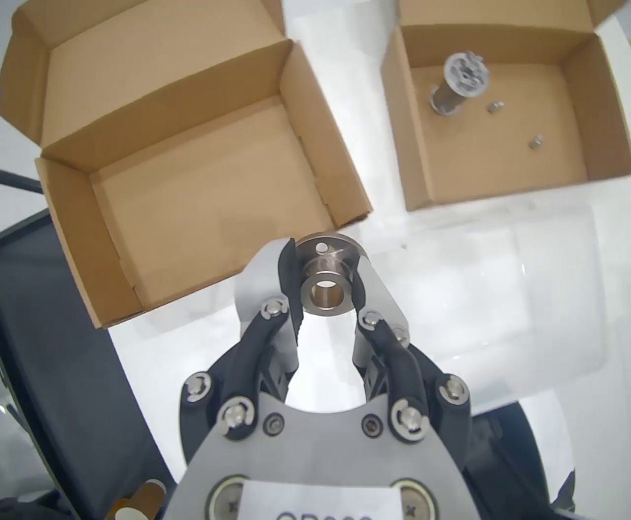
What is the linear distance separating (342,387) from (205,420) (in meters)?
0.310

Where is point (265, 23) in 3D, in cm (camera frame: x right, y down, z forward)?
(-5.4, -28.0, 26.0)

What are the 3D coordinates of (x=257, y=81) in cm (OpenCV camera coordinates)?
(-6.9, -22.7, 28.8)

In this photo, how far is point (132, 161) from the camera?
1.021 ft

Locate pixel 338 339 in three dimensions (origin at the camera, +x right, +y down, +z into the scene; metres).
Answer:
(0.039, 0.110, 0.333)

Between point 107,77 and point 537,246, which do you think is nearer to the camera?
point 107,77

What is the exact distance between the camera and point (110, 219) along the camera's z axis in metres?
0.312

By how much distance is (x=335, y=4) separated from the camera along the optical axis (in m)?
0.317

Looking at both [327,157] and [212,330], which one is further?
[212,330]

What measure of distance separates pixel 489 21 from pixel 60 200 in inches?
22.09

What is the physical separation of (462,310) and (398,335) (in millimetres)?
313

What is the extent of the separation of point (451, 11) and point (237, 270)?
1.368 ft

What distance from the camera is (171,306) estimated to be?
0.323 m

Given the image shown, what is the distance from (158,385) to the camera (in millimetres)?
325

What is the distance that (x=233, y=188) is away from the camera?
31.9 centimetres

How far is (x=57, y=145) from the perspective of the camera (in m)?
0.247

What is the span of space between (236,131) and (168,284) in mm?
230

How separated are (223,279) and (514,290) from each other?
417 millimetres

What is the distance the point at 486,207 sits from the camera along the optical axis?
1.085 feet

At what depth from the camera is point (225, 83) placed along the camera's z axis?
273mm
